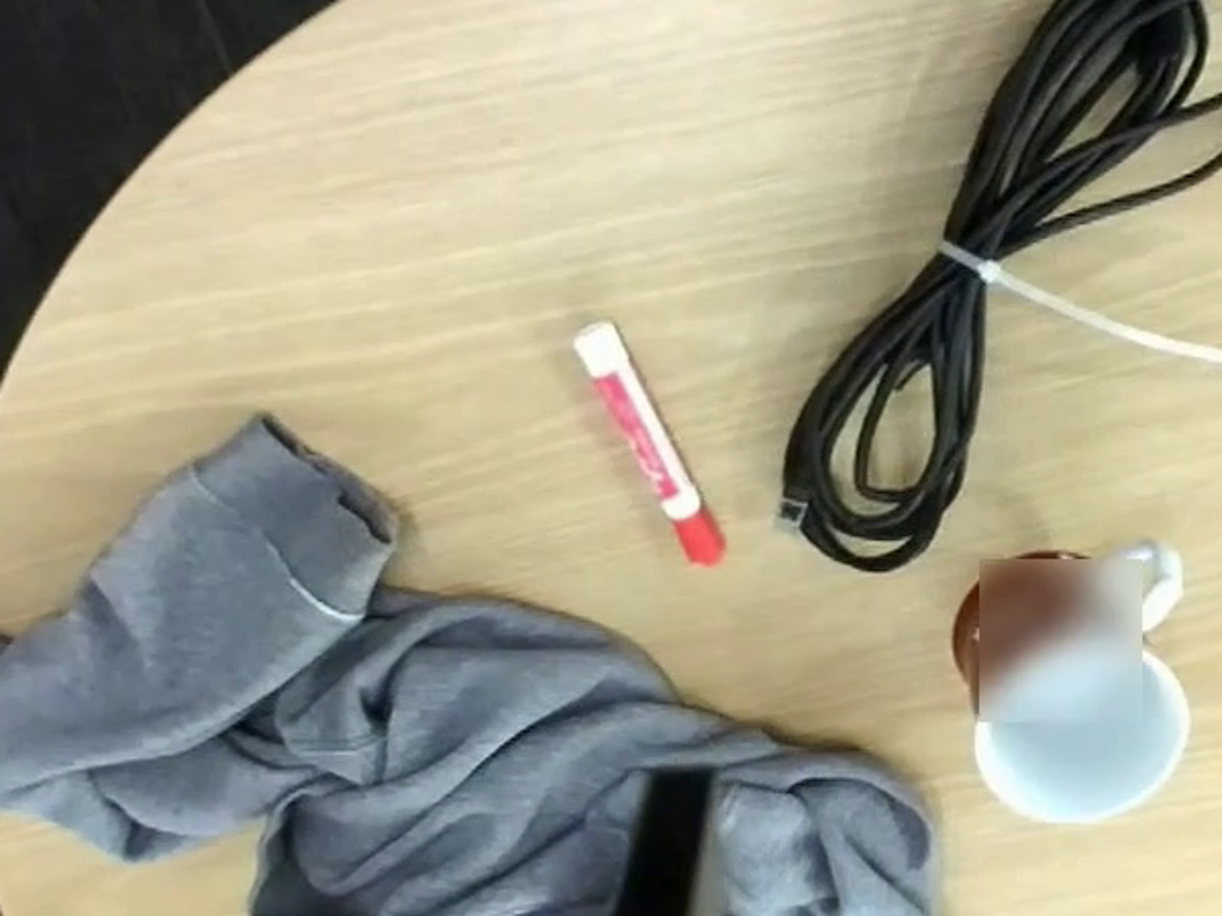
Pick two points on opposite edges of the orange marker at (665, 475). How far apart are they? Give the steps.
True size ≈ 12.5 cm
Edge pixels: (588, 325), (712, 566)
Size in the image = √((712 − 588)² + (566 − 325)²) = 271 px
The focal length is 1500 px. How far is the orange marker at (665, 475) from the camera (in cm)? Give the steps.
Depth = focal length × true size / size in the image = 1500 × 12.5 / 271 = 69.2 cm
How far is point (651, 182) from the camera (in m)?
0.618
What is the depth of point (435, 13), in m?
0.581
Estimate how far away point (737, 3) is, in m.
0.587
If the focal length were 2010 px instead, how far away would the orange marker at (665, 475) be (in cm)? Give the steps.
Depth = focal length × true size / size in the image = 2010 × 12.5 / 271 = 92.7 cm
